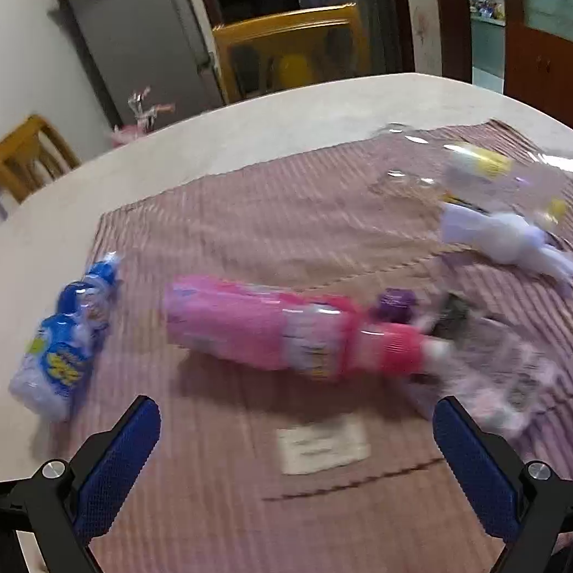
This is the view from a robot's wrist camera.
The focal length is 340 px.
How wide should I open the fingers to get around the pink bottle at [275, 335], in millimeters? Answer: 46 mm
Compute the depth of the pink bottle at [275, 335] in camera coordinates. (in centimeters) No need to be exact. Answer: 19 cm
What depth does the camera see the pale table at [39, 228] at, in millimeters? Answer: 490 mm
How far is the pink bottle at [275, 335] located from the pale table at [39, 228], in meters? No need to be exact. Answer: 0.58 m
